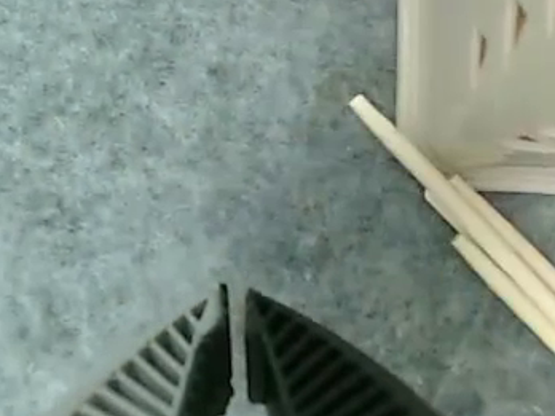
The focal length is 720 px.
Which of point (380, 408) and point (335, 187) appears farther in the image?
point (335, 187)

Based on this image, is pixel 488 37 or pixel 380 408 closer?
pixel 380 408

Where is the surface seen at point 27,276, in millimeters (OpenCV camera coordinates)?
(-61, 17, 181)

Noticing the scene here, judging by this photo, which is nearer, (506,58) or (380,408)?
(380,408)

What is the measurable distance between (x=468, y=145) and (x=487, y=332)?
0.05 meters

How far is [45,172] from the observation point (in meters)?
0.18

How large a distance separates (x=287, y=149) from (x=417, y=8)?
0.05 metres

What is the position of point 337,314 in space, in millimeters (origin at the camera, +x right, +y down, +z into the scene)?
(15, 27, 184)

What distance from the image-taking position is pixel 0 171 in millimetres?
183

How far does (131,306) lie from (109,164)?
36 mm

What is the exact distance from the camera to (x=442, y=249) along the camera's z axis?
0.614 ft

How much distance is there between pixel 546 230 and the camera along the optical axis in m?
0.19

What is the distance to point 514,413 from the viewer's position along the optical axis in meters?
0.18

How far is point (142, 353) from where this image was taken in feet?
0.36

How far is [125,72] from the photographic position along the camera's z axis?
0.617ft

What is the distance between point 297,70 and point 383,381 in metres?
0.11

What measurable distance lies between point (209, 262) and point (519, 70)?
88mm

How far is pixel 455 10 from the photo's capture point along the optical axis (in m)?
0.17

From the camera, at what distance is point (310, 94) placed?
189 mm

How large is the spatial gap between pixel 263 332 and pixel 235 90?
0.09 m

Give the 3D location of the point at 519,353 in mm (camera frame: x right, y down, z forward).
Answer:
(63, 38, 186)
